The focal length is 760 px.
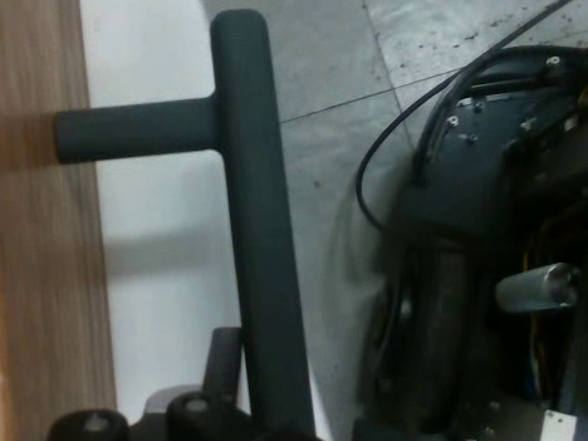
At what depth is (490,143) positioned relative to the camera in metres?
0.694

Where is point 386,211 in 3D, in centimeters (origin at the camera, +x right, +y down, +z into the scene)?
(10.3, -1.0, 84.4)

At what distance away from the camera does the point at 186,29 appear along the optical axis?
0.293 metres

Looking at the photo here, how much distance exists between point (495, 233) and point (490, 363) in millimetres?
113

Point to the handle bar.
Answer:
(255,226)

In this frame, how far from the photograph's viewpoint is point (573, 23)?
2.952 ft

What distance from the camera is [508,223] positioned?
67.6cm

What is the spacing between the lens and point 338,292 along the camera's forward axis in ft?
2.738

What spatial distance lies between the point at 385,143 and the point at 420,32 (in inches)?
5.45

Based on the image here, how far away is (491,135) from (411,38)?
22.4 centimetres

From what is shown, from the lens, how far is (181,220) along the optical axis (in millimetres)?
287

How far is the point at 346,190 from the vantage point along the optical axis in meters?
0.846

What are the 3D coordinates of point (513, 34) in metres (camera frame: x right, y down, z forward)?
(0.253, -0.215, 0.883)

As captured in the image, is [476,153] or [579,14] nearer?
[476,153]

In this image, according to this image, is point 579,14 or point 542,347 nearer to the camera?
point 542,347

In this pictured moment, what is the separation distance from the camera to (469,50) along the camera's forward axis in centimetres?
87.4

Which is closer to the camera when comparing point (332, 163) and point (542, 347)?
point (542, 347)

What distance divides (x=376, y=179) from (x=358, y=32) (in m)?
0.170
